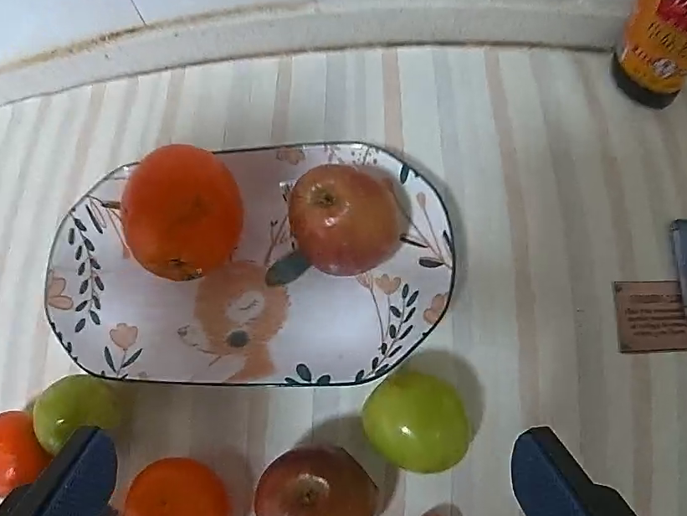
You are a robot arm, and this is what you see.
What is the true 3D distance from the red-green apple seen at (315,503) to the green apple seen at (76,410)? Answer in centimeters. 15.3 cm
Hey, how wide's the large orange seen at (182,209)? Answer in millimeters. 73 mm
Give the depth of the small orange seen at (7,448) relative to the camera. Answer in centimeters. 28.3 cm
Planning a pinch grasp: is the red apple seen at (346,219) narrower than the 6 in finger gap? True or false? true
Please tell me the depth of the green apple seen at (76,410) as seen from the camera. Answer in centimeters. 28.4 cm
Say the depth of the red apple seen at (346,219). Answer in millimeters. 275 mm
